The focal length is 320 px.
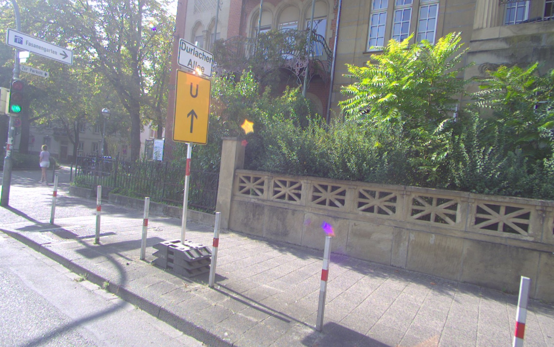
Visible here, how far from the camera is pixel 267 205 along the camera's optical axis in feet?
22.5

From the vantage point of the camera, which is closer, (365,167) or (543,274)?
(543,274)

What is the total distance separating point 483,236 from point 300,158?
11.0ft

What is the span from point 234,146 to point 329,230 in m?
2.83

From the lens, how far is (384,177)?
18.9 ft

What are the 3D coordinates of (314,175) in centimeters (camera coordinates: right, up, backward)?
(74, -5, -640)

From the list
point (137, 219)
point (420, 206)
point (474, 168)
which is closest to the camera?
point (474, 168)

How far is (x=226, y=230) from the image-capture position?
23.5ft

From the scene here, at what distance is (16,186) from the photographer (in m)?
12.4

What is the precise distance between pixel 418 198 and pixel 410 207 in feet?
0.65

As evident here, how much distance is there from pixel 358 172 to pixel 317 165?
915 mm

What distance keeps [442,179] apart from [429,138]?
749 mm

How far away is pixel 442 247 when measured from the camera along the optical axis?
513 cm

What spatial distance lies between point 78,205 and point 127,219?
2.56 m

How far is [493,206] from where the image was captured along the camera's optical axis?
5.09m

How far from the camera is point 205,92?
4479 millimetres

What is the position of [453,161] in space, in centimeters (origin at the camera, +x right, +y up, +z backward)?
(292, 20, -530)

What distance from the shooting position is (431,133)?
6.18 m

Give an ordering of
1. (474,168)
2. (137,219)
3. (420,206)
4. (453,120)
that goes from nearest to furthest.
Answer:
(474,168) → (420,206) → (453,120) → (137,219)

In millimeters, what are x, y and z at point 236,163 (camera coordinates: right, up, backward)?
(-930, 210, -7326)

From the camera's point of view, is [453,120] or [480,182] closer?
[480,182]

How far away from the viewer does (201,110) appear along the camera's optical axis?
4.43 metres

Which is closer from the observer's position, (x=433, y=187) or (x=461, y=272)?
(x=461, y=272)
